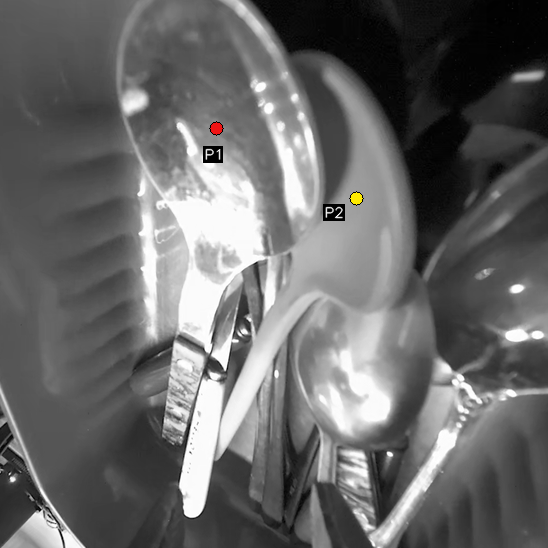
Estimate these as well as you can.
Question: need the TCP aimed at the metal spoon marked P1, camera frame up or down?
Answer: up

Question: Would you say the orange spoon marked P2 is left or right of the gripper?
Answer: right

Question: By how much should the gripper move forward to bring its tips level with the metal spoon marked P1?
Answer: 10 millimetres

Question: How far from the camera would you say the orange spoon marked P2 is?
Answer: 67 millimetres

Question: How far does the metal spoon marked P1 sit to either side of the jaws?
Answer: left: 6 millimetres

